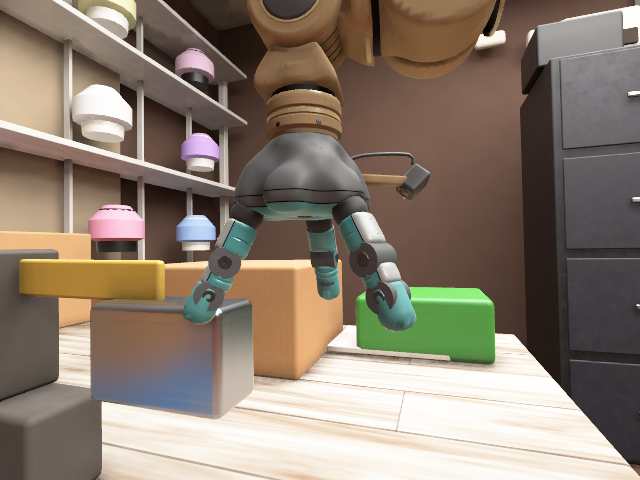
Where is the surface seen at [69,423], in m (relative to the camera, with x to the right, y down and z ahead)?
(-0.259, 0.190, 0.359)

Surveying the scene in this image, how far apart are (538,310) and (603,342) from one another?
1.260 ft

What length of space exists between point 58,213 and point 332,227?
1.929 metres

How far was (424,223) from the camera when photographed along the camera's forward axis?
103.54 inches

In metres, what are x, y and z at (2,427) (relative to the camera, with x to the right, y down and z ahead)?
(-0.305, 0.180, 0.333)

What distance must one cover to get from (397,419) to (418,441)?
0.198ft

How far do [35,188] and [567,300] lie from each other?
2.526 m

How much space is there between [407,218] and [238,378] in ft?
8.210

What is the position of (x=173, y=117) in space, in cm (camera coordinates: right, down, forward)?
(-111.4, -93.2, 264.0)

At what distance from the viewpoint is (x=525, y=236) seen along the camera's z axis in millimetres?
2157

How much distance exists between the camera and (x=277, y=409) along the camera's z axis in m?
0.552

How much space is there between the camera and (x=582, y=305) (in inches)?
61.92

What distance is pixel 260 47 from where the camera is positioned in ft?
10.136

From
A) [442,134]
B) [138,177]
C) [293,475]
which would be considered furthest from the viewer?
[442,134]

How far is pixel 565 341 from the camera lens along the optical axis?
5.258 ft

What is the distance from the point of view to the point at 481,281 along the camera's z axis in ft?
8.205

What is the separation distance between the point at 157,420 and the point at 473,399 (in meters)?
0.502

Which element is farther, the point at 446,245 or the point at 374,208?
the point at 374,208

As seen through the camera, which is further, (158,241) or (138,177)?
(158,241)

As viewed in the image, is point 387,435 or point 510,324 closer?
point 387,435

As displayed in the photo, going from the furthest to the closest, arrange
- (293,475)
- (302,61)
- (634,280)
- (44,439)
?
(634,280), (293,475), (44,439), (302,61)

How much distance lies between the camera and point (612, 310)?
1.538 m

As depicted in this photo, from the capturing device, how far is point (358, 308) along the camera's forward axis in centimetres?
81.5
